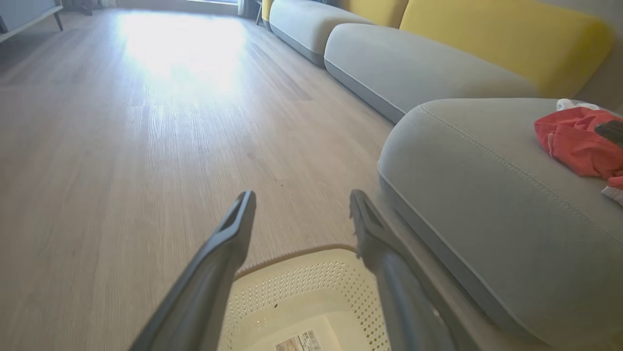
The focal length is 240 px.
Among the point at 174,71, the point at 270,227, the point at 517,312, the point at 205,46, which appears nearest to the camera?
the point at 517,312

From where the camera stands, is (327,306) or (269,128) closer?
(327,306)

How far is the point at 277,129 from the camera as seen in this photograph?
3.493 feet

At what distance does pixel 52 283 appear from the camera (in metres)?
0.470

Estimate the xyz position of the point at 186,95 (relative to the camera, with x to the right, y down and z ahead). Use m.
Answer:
(-0.611, -0.366, 1.180)

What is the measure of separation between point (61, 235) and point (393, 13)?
2.187 meters

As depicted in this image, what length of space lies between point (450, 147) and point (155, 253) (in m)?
0.726

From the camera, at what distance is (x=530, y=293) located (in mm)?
408

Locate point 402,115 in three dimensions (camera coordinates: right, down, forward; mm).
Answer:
(460, -263, 1166)

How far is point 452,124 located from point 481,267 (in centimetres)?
31.5

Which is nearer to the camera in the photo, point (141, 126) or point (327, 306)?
point (327, 306)

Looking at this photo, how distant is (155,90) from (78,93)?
12.54 inches

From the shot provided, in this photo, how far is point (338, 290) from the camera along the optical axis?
52.5 centimetres

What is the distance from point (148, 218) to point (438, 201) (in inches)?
29.16

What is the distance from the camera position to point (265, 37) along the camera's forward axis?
7.638 ft

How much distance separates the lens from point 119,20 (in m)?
2.116

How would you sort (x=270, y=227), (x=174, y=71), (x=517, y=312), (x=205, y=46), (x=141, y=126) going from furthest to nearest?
(x=205, y=46), (x=174, y=71), (x=141, y=126), (x=270, y=227), (x=517, y=312)

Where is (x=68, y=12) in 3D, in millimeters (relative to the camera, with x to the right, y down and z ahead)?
(-2258, -1469, 2101)

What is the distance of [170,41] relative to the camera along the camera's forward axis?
1812mm

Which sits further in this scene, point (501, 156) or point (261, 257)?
point (261, 257)

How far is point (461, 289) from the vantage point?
594 millimetres

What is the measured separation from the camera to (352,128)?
46.24 inches

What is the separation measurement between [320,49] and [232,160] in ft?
4.143
